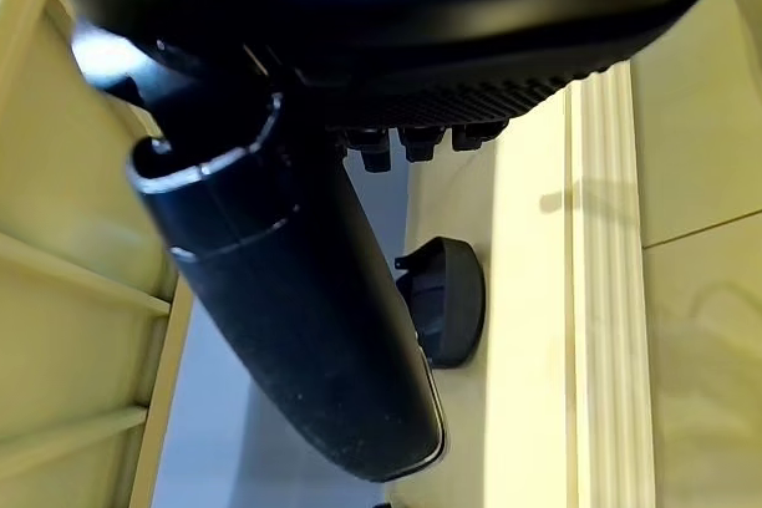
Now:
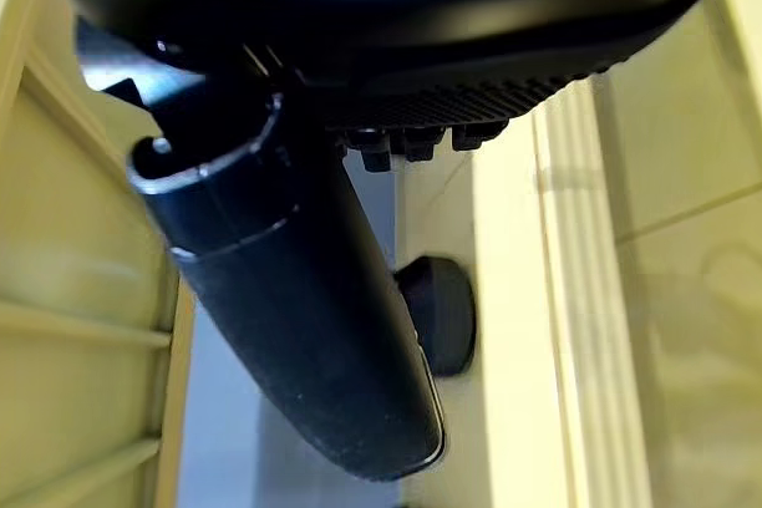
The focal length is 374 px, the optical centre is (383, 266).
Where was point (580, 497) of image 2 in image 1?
[585, 497]
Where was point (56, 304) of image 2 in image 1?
[58, 250]
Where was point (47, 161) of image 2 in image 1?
[65, 102]
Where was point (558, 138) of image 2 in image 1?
[591, 128]
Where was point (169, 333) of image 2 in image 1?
[169, 303]
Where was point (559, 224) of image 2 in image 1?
[586, 214]
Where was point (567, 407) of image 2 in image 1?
[578, 403]
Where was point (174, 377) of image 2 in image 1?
[169, 347]
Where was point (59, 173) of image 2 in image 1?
[75, 117]
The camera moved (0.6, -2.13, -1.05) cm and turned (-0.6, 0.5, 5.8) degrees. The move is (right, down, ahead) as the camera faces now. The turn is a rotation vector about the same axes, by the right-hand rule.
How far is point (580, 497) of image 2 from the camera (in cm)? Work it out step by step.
Match in image 1: (585, 497)
Lens distortion: small
Corrected for the turn = (585, 497) rotated by (0.6, -0.5, -5.8) degrees = (601, 469)
Parallax in y = 469 - 497 = -28 px
Pixels from centre = 469 - 266 = 203 px
Depth = (focal length * move down - pixels from centre * move ahead) / parallax = (374 * (-2.13) - 203 * (-1.05)) / (-28) = (-796.62 - (-213.15)) / (-28) = -583.47 / (-28) = 20.8 cm
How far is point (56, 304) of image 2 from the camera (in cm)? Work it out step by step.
Match in image 1: (58, 250)
Lens distortion: small
Corrected for the turn = (58, 250) rotated by (0.6, -0.5, -5.8) degrees = (52, 279)
Parallax in y = 279 - 304 = -25 px
Pixels from centre = 279 - 266 = 13 px
Depth = (focal length * move down - pixels from centre * move ahead) / parallax = (374 * (-2.13) - 13 * (-1.05)) / (-25) = (-796.62 - (-13.65)) / (-25) = -782.97 / (-25) = 31.3 cm
